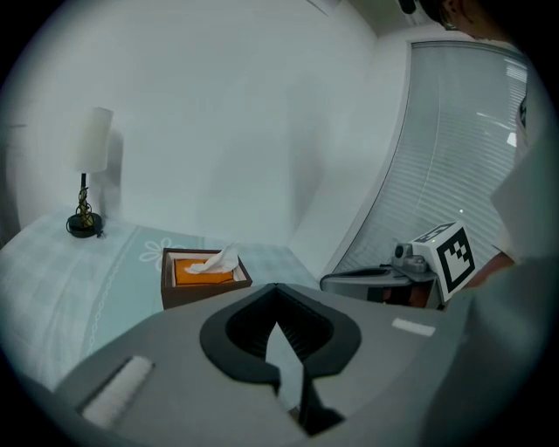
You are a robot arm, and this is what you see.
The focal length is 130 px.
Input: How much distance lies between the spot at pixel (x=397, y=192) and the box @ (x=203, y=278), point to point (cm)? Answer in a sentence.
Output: Measured point to point, the spot at pixel (x=397, y=192) and the box @ (x=203, y=278) are 66.8 cm apart.
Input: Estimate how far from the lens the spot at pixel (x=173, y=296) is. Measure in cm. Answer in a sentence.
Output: In camera coordinates, the spot at pixel (x=173, y=296) has a depth of 20.1 cm.
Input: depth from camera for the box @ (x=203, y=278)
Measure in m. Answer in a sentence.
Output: The box @ (x=203, y=278) appears at a camera distance of 0.253 m.
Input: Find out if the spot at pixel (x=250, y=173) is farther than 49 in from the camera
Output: nope
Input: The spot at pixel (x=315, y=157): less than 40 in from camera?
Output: yep
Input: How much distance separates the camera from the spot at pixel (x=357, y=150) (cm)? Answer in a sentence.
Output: The distance between the lens and the spot at pixel (x=357, y=150) is 53.3 cm.
